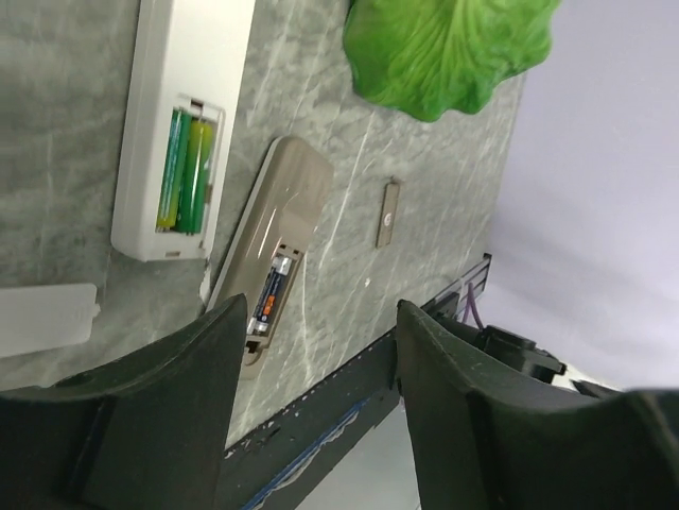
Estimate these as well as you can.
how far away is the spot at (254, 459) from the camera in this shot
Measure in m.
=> about 0.288 m
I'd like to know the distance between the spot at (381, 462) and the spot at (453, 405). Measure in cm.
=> about 54.0 cm
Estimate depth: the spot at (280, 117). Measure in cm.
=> about 21.8 cm
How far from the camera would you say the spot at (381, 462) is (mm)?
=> about 556 mm
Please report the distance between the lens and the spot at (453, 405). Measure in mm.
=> about 77 mm
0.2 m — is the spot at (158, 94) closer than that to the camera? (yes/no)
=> yes
